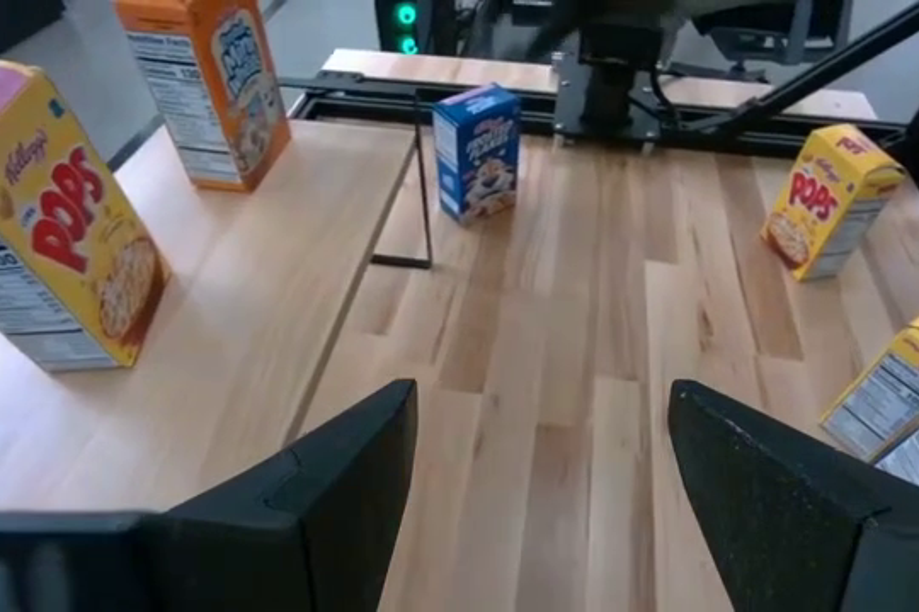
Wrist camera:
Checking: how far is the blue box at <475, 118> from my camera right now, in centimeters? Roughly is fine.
49 cm
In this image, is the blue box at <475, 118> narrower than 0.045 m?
no
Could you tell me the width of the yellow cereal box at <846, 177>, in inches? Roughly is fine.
3 in
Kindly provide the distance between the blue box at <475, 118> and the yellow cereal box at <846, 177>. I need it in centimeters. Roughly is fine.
32 cm
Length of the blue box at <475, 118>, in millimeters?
126 mm
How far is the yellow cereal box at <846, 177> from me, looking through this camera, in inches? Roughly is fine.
18 in
